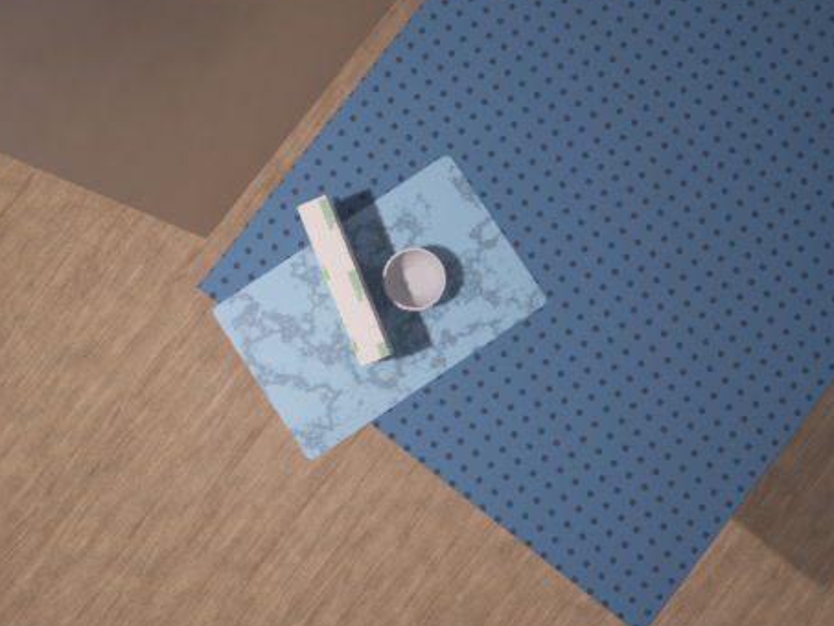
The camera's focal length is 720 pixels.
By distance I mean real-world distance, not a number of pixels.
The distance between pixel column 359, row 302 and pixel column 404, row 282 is 0.123 m.
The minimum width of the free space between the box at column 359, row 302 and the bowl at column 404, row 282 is 0.025 m.
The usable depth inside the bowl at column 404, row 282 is 0.046 m.
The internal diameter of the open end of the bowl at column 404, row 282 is 0.086 m.
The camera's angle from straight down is 2°.
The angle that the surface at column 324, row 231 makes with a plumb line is 90°.
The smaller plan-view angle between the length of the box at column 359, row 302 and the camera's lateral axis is 68°.
